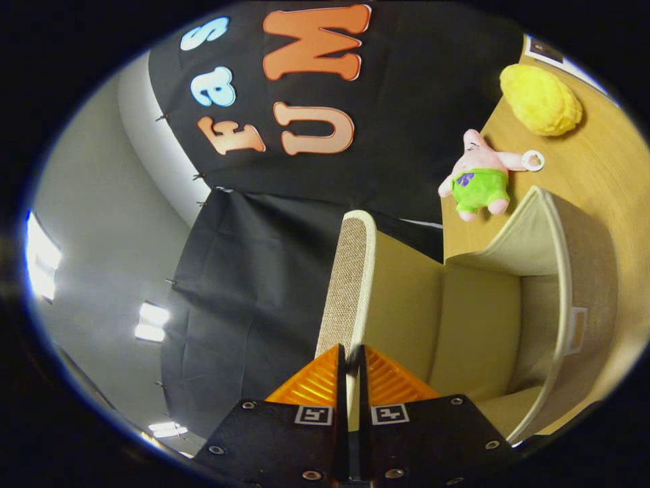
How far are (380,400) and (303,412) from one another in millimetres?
36

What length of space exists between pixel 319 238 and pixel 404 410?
0.995m

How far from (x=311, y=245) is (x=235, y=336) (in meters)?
0.593

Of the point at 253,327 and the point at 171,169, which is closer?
the point at 253,327

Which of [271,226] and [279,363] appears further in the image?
[271,226]

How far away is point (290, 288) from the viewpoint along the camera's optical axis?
932mm

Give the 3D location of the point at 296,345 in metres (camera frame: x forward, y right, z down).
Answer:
(0.816, -0.126, 0.470)

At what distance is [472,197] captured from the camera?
353 millimetres

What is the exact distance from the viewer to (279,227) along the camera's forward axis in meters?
1.080

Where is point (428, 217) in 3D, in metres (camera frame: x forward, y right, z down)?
(1.028, 0.516, -0.160)

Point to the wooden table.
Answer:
(615, 176)

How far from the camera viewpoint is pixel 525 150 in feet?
0.845

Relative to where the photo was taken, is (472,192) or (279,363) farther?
(279,363)

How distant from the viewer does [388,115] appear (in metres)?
0.574

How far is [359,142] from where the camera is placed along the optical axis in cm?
72.6

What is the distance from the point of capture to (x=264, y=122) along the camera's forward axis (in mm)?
722

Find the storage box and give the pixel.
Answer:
(579,285)

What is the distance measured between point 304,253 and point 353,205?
382mm

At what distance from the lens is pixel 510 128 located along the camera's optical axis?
0.293 meters
